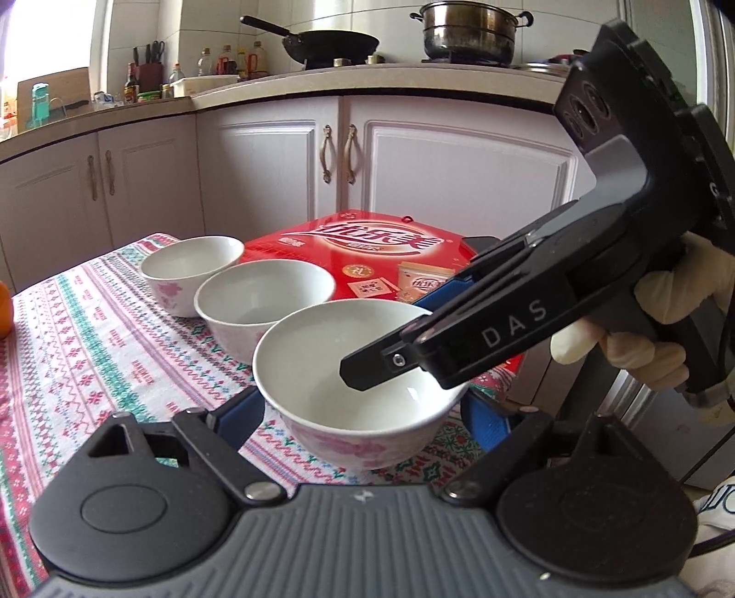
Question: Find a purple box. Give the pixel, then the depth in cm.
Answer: Not in view.

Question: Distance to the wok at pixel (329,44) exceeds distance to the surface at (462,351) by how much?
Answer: 66.8 cm.

